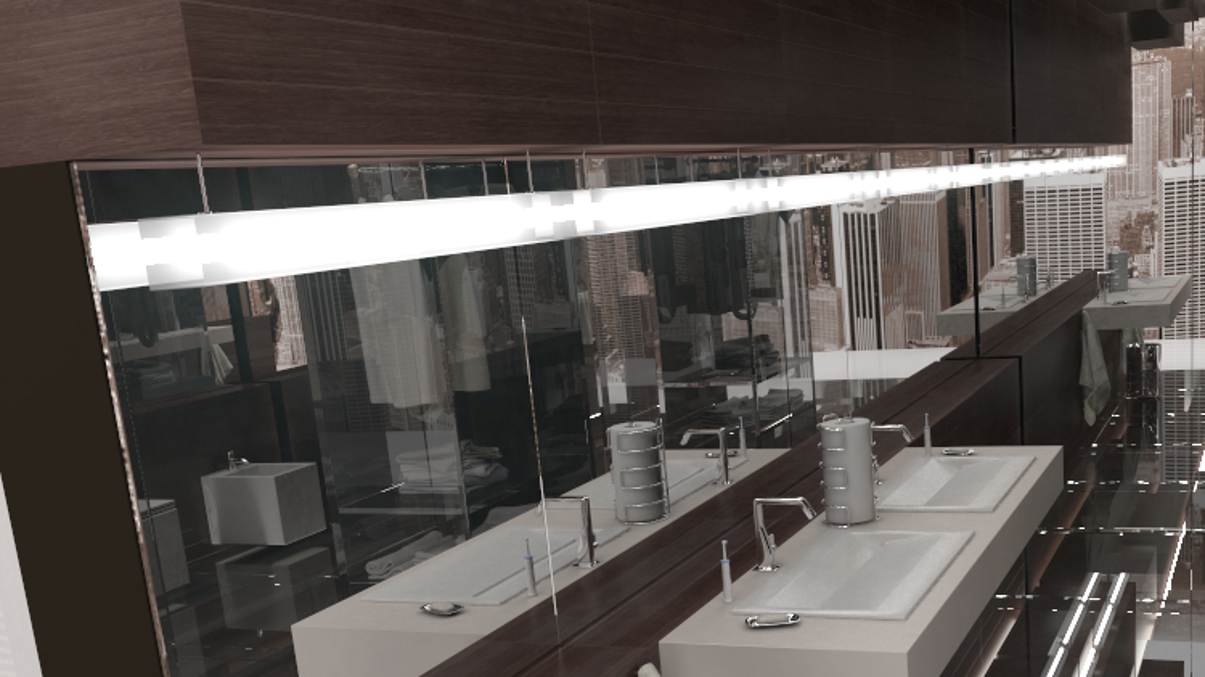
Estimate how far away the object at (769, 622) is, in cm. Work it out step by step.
Endpoints: (744, 622), (800, 619)
Real span: about 11.0 cm
Apparent span = sqrt((800 - 744)^2 + (622 - 619)^2) = 56 px
Focal length: about 1420 px
Depth = focal length * real span / apparent span = 1420 * 11.0 / 56 = 278.9 cm
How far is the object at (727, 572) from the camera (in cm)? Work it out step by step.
Endpoints: (722, 540), (729, 604)
Real span: about 13.4 cm
Apparent span = sqrt((729 - 722)^2 + (604 - 540)^2) = 64 px
Depth = focal length * real span / apparent span = 1420 * 13.4 / 64 = 297.3 cm
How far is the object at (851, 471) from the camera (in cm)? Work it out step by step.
Endpoints: (846, 417), (850, 524)
Real span: about 26.7 cm
Apparent span = sqrt((850 - 846)^2 + (524 - 417)^2) = 107 px
Depth = focal length * real span / apparent span = 1420 * 26.7 / 107 = 354.3 cm
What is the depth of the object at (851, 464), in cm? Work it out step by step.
Endpoints: (845, 417), (850, 525)
Real span: about 26.9 cm
Apparent span = sqrt((850 - 845)^2 + (525 - 417)^2) = 108 px
Depth = focal length * real span / apparent span = 1420 * 26.9 / 108 = 353.7 cm
